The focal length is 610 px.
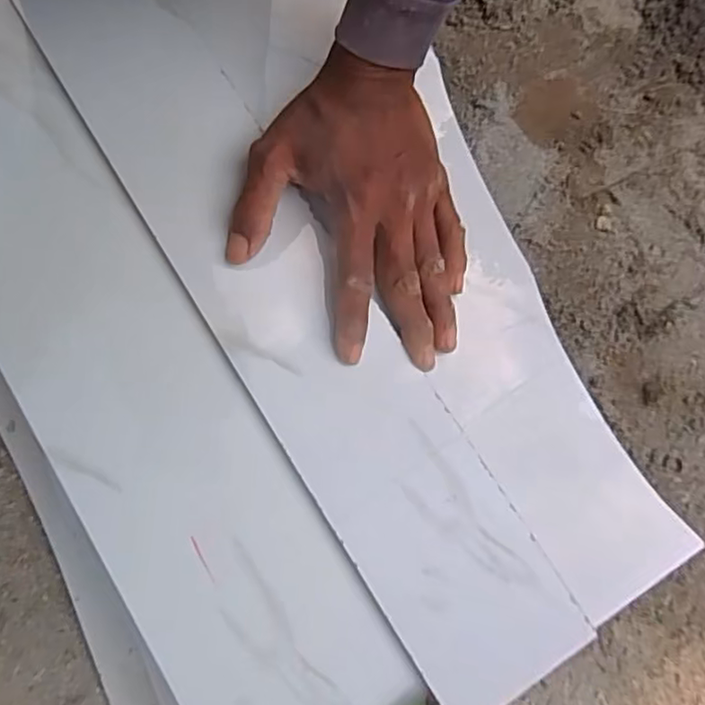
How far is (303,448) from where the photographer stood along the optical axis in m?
0.367

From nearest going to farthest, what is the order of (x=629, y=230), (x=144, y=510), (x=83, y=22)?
(x=144, y=510)
(x=83, y=22)
(x=629, y=230)

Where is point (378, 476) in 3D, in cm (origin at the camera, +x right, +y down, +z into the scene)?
(1.1, 7.2, 37.8)

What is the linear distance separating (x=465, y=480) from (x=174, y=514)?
0.175 meters

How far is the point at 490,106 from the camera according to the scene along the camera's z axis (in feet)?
1.753

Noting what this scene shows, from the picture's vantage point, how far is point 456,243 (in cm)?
40.6

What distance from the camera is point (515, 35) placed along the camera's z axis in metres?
0.555

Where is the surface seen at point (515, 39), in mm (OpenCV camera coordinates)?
(136, -275, 555)

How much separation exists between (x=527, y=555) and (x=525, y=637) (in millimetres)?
45

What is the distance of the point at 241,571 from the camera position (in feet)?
1.172

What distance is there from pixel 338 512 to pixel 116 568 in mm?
131

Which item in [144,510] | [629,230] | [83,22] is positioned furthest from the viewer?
[629,230]

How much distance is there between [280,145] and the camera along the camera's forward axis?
14.34 inches

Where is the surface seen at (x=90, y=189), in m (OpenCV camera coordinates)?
(-0.173, -0.107, 0.368)

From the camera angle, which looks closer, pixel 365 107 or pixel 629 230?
pixel 365 107

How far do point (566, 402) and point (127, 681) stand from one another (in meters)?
0.342

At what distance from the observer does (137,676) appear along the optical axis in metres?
0.407

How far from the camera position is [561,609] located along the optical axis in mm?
395

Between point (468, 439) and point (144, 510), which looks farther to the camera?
point (468, 439)

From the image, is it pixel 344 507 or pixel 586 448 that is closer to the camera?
pixel 344 507

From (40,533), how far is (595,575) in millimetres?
365

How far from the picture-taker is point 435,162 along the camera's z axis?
399 millimetres

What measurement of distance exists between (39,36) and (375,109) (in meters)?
0.231
